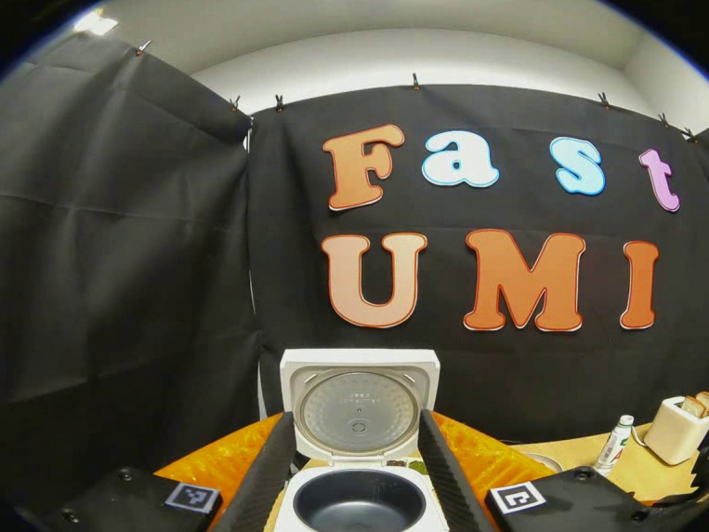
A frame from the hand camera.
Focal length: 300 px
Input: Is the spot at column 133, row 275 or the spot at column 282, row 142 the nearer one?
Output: It's the spot at column 133, row 275.
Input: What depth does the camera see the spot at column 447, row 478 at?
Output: 3.3 in.
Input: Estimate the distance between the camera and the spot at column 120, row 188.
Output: 20.9 in or so.
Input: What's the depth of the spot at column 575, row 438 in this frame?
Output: Estimated at 24.5 in.
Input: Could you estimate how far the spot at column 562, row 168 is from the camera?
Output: It's roughly 29.4 in from the lens.
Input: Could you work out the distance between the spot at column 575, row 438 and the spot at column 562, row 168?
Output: My estimate is 40.0 in.
